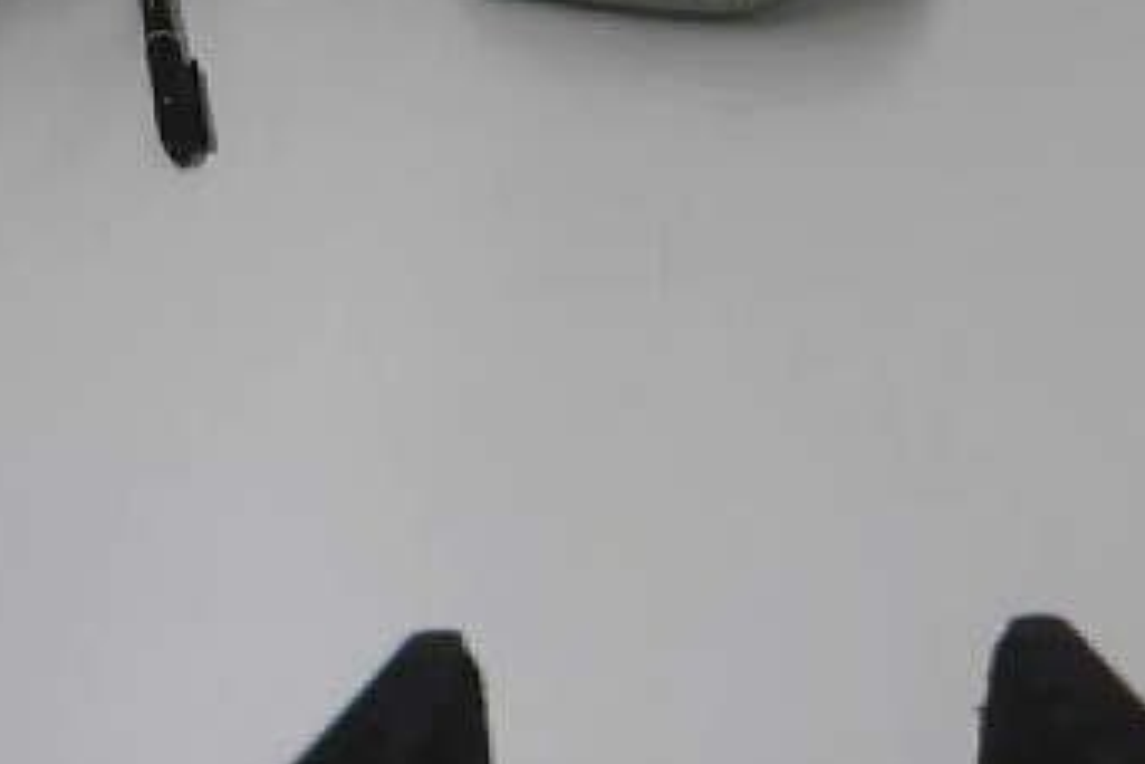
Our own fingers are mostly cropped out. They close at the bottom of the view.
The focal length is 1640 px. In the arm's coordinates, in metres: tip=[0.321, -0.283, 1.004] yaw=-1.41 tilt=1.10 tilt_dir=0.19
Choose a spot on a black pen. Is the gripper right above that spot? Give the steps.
Black pen: at (175, 78)
Spot straight below the gripper: below the image
Gap right in the image ~ -0.171 m
Gap up in the image ~ 0.326 m
Image right, in the arm's axes = (cos(yaw), sin(yaw)) = (cos(-1.41), sin(-1.41)) = (0.160, -0.987)
Image up, in the arm's axes = (-sin(yaw), cos(yaw)) = (0.987, 0.160)
Move = gap right * image right + gap up * image up = -0.171 * (0.160, -0.987) + 0.326 * (0.987, 0.160) = (0.294, 0.221) m
Goal = tip + move = (0.321, -0.283) + (0.294, 0.221) = (0.615, -0.062) m
Length of the move = sqrt(0.294**2 + 0.221**2) = 0.368 m
Lined up (within 0.02 m)? 0.368 >= 0.02, so no
